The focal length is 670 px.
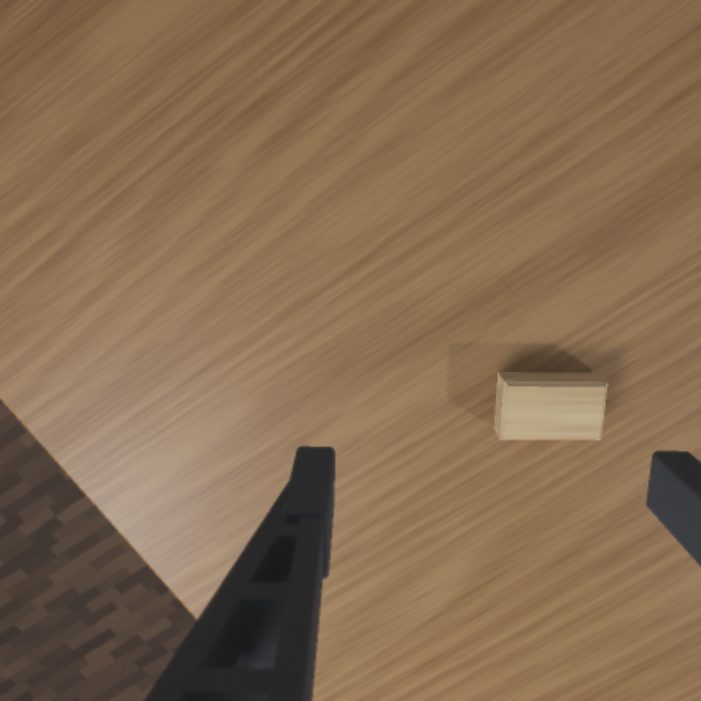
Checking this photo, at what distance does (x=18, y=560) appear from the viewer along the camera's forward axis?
4.341 feet

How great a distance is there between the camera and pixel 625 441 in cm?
24.7

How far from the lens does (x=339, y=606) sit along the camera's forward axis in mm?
268

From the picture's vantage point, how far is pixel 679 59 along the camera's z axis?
211 millimetres

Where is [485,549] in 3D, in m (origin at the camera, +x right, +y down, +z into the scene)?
(0.053, 0.077, 0.260)

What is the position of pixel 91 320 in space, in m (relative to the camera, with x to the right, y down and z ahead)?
(-0.091, -0.011, 0.235)

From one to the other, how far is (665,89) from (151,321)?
187 millimetres

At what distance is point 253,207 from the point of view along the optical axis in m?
0.22

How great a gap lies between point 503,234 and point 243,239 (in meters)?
0.09

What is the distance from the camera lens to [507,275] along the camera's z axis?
0.755 ft

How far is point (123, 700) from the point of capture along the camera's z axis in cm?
141.6

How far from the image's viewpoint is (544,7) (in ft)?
0.68

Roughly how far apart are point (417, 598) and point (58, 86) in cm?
22.5

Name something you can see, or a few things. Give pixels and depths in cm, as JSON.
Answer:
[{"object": "block", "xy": [550, 406], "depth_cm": 23.0}]
